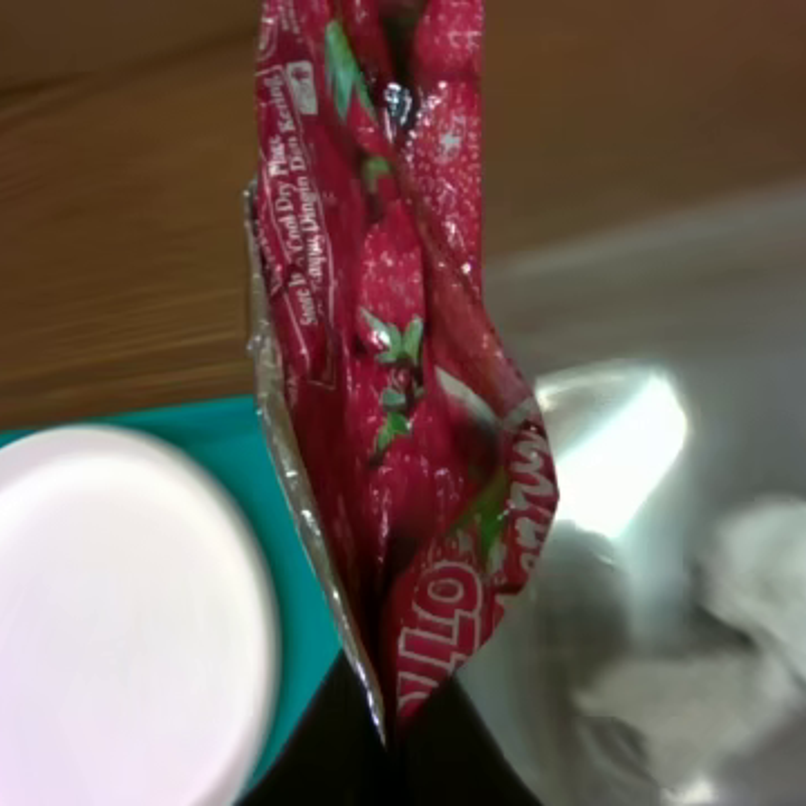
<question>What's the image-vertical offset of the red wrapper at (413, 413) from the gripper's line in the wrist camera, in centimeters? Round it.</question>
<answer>3 centimeters up</answer>
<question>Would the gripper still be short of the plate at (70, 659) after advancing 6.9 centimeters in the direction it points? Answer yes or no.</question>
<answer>yes</answer>
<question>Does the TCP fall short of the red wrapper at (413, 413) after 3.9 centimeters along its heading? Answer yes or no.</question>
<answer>no</answer>
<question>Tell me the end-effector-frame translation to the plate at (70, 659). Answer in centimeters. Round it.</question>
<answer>14 centimeters to the left, 15 centimeters down, 16 centimeters forward</answer>
